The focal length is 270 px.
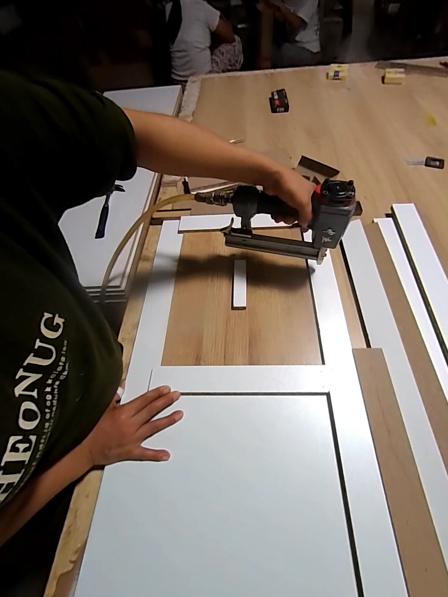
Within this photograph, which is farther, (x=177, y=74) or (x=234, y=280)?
(x=177, y=74)

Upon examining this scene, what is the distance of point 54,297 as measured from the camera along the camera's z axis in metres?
0.27

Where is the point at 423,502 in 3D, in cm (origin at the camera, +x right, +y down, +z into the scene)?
(26.1, 26.5, 34.8)

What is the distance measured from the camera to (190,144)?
35.8 cm

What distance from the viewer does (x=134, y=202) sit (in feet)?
3.06

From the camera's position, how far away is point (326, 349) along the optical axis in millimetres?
470

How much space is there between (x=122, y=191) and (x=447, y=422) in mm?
1000

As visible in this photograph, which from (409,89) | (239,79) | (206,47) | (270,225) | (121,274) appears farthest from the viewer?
(206,47)

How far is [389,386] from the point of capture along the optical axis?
16.63 inches

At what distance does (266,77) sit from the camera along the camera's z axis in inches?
44.09

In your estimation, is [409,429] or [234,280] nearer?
[409,429]

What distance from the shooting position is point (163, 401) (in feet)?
1.48

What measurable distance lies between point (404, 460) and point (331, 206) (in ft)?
1.25

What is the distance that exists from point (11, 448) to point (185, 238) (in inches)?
20.07

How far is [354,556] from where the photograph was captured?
1.111 feet

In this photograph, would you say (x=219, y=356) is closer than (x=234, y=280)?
Yes

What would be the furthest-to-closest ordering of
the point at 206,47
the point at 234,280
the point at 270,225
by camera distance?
the point at 206,47, the point at 270,225, the point at 234,280

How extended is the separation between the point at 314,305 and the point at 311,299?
0.02 metres

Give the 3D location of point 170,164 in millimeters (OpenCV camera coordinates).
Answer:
(-75, -192, 376)

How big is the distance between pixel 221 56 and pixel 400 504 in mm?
2815

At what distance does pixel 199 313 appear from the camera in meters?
0.54

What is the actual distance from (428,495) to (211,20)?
2.78 metres

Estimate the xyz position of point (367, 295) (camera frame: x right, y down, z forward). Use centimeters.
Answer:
(28.7, -0.6, 51.9)
